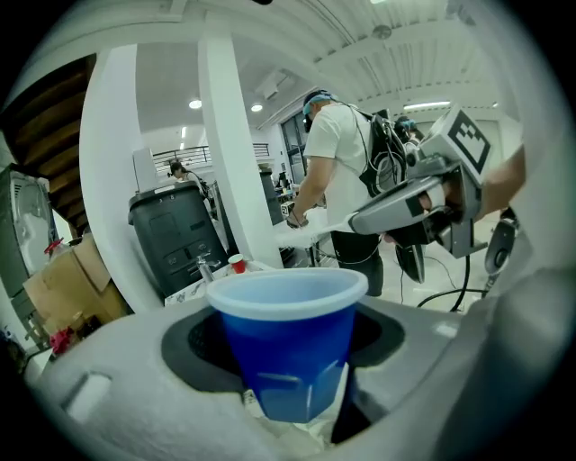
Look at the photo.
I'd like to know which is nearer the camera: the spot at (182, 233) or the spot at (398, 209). spot at (398, 209)
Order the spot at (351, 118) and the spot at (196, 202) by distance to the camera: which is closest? spot at (351, 118)
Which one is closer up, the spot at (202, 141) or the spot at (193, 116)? spot at (193, 116)
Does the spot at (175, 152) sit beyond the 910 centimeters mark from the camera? Nope
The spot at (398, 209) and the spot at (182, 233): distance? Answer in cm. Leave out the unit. 108
